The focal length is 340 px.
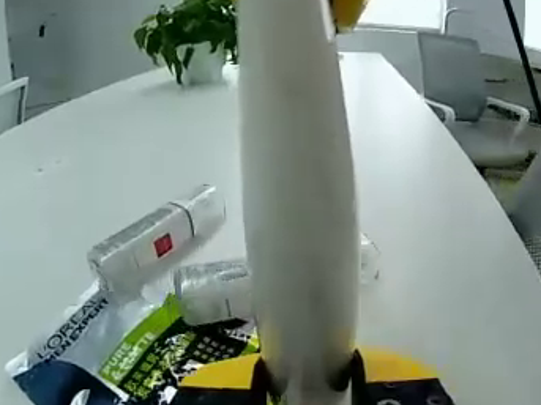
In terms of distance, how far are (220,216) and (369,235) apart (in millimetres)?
124

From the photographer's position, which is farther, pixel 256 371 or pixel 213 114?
pixel 213 114

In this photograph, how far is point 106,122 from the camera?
66.2 centimetres

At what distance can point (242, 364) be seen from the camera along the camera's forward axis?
0.316 feet

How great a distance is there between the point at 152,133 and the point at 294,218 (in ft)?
1.752

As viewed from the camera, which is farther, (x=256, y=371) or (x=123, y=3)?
(x=123, y=3)

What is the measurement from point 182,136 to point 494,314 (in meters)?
0.479

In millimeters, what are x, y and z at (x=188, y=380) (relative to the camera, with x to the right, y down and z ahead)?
(-25, 51, 84)

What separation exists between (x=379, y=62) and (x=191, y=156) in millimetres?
1191

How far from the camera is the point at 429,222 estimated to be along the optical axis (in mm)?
264

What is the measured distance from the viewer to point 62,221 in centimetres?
30.5

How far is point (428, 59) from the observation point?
4.640ft

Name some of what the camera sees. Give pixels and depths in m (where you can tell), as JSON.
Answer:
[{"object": "green plant", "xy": [191, 24], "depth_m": 0.794}, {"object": "clear jar", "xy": [216, 290]}, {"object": "white bottle", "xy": [156, 240], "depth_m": 0.231}, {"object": "long white tube", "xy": [295, 185], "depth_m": 0.061}]

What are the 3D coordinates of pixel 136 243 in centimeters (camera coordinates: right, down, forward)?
(-9.5, 2.9, 22.1)

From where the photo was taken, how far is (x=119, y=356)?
0.162m

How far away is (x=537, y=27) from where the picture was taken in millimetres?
1622

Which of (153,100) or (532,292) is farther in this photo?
(153,100)

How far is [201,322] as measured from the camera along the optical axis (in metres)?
0.184
